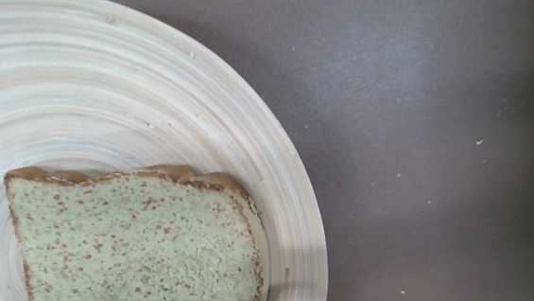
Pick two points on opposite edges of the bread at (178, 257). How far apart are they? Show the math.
Real span ≈ 13.7 cm
Edges: (23, 265), (267, 254)
Span in the image = √((267 - 23)² + (265 - 254)²) = 244 px
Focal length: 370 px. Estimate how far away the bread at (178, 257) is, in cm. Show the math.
Depth = focal length · real span / span in the image = 370 · 13.7 / 244 = 20.8 cm
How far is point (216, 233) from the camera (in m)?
0.197
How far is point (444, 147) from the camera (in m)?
0.231
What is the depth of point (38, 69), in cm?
18.3
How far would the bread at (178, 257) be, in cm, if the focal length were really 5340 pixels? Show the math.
Depth = focal length · real span / span in the image = 5340 · 13.7 / 244 = 299.8 cm
